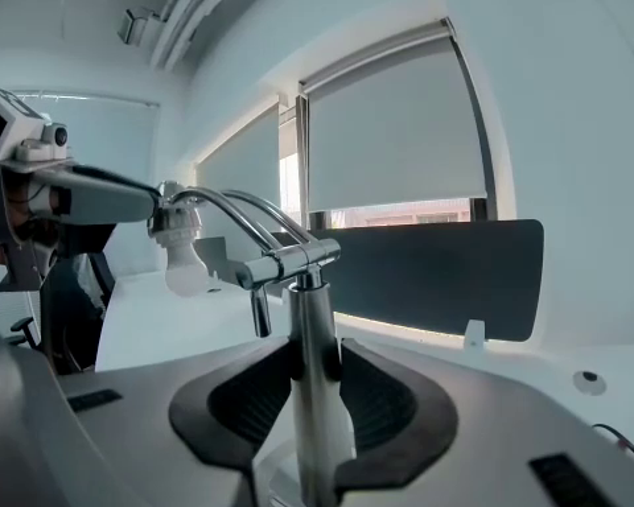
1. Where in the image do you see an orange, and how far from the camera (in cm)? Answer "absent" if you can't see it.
absent
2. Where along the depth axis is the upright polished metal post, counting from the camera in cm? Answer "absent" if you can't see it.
9.8 cm
